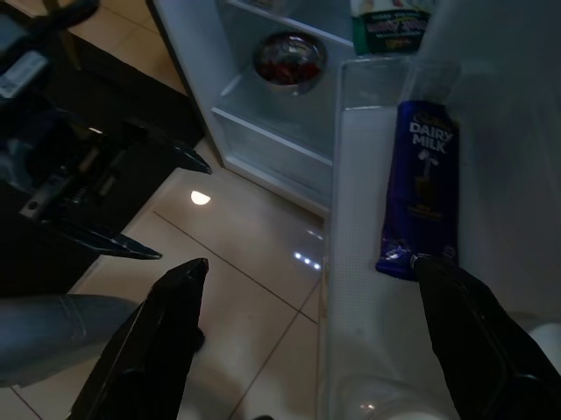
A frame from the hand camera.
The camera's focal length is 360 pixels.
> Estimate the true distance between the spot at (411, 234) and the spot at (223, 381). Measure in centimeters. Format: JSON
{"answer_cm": 73}
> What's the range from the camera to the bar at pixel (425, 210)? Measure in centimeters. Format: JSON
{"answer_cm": 27}
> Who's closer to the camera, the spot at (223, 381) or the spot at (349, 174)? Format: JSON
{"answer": "spot at (349, 174)"}
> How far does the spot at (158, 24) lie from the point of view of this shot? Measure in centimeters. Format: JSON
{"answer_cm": 61}
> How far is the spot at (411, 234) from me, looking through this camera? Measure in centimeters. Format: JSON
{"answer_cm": 26}
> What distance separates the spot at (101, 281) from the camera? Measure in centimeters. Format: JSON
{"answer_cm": 92}
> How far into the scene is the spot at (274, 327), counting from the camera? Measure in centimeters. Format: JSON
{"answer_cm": 88}
